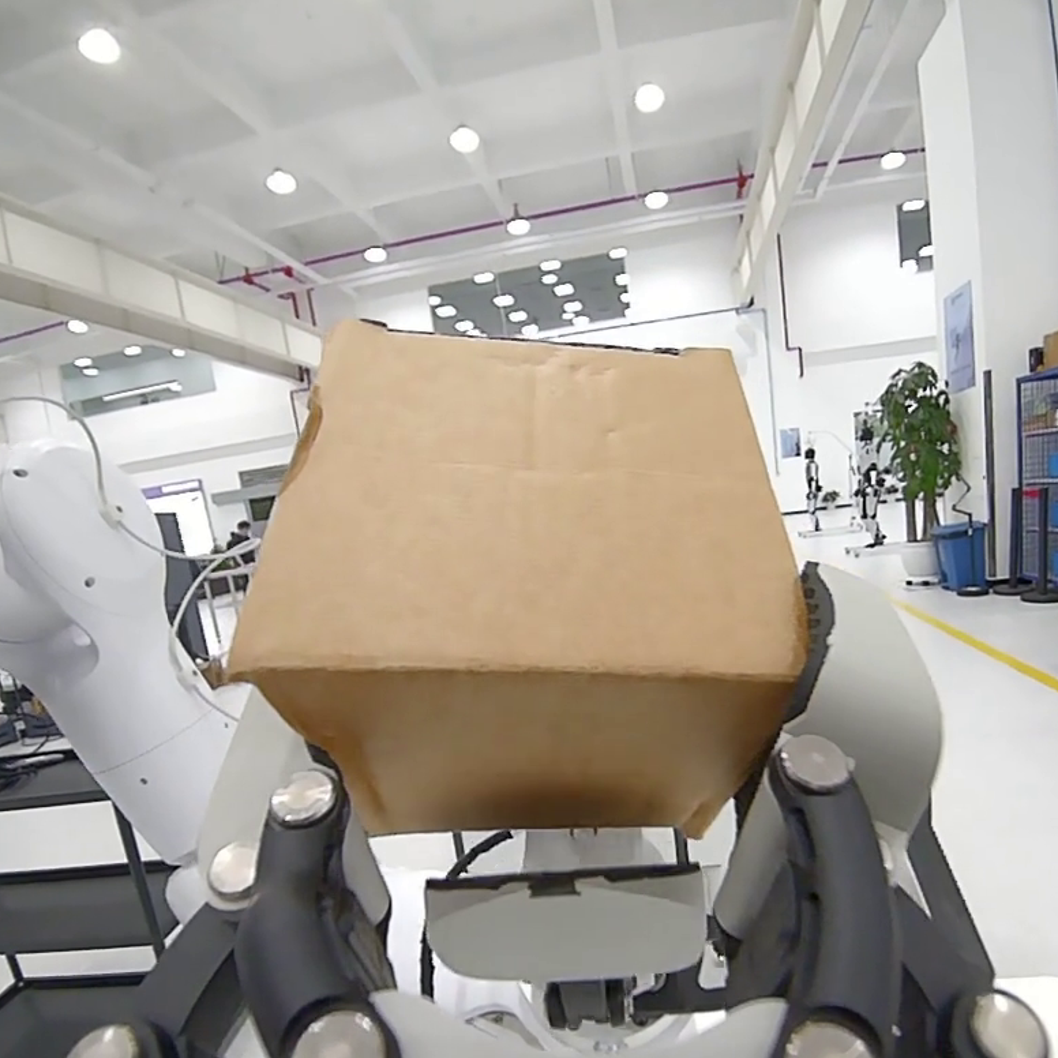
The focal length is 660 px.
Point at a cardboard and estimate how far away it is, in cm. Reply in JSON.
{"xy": [525, 593], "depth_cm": 9.3}
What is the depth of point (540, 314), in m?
7.14
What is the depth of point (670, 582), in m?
0.10
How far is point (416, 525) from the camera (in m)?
0.10
